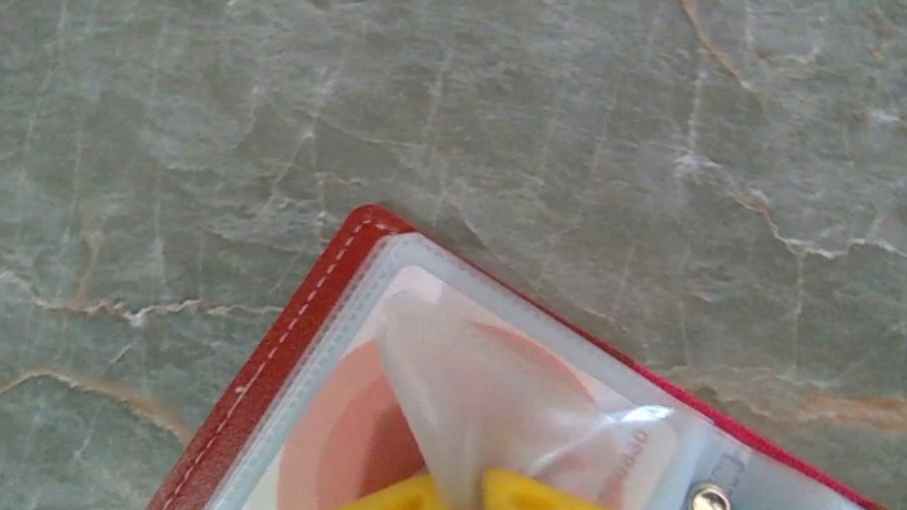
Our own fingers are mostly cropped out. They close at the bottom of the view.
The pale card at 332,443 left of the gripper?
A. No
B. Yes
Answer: B
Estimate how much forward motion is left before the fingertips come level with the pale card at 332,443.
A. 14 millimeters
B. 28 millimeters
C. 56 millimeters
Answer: A
